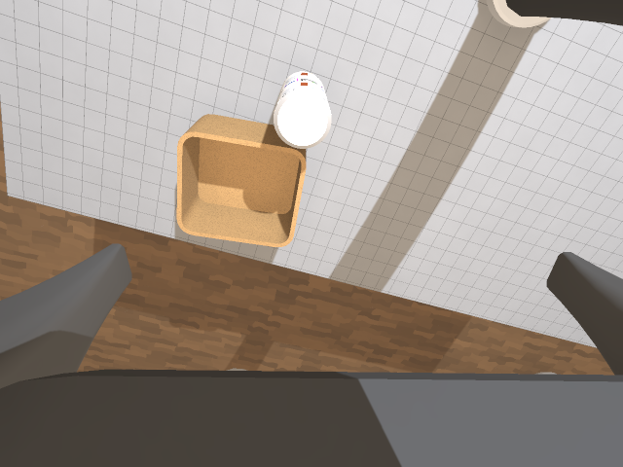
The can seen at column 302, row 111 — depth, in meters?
0.334 meters.

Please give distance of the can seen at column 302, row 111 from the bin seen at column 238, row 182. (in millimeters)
198 millimeters.

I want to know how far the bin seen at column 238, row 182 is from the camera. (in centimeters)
50.6 centimeters.

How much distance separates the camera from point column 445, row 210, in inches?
21.1 inches.

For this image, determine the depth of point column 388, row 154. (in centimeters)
49.4 centimeters.

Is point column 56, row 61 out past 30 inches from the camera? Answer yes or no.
No.

